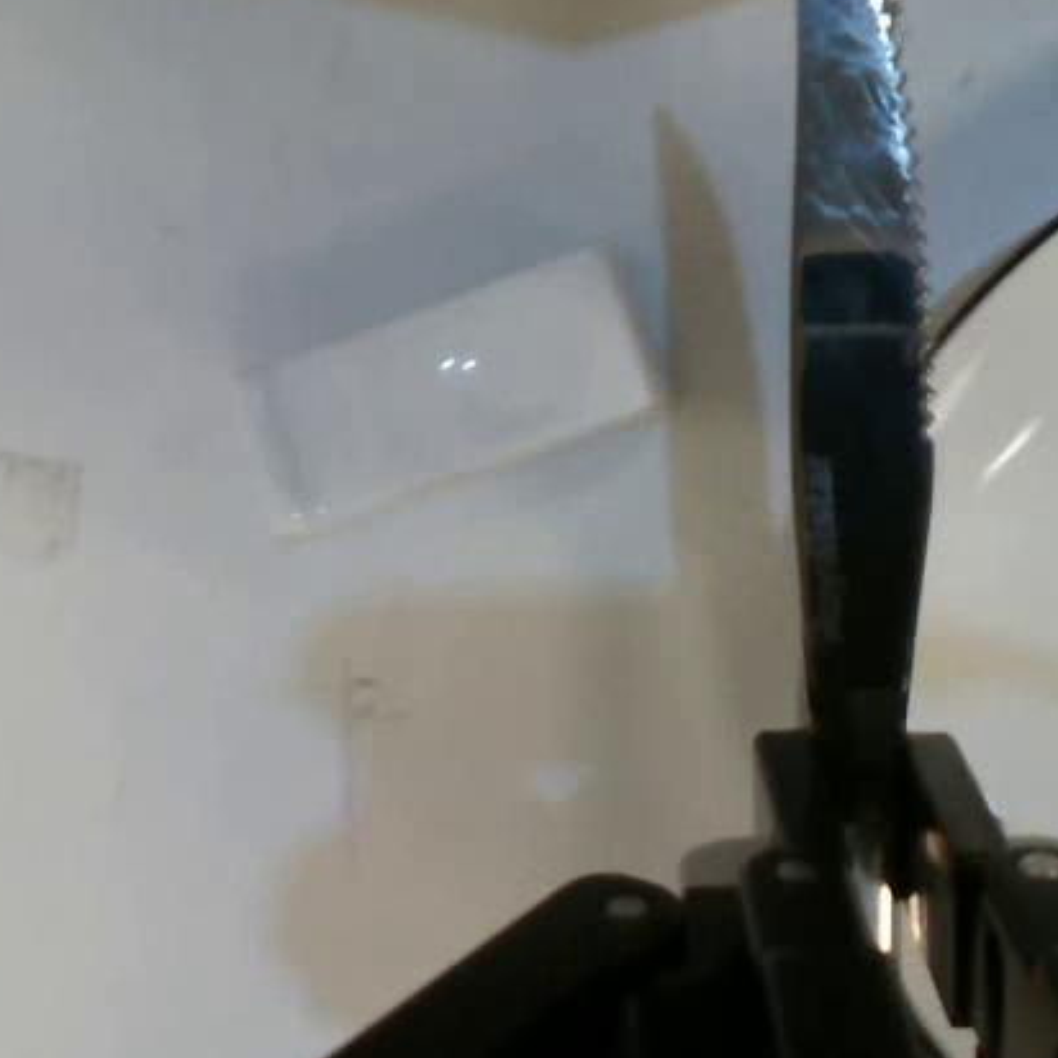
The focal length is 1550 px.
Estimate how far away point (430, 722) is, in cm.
29.1
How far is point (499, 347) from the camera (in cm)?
26.9
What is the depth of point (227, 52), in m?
0.294
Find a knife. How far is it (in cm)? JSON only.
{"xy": [861, 373], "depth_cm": 15.9}
